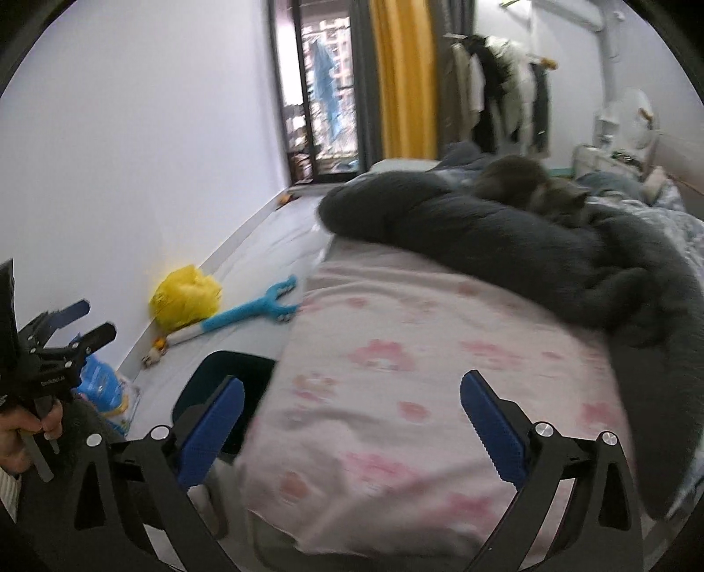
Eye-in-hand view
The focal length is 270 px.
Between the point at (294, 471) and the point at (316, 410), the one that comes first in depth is the point at (294, 471).
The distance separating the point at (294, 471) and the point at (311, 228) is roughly 161.2 cm.
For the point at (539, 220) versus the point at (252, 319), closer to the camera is the point at (539, 220).
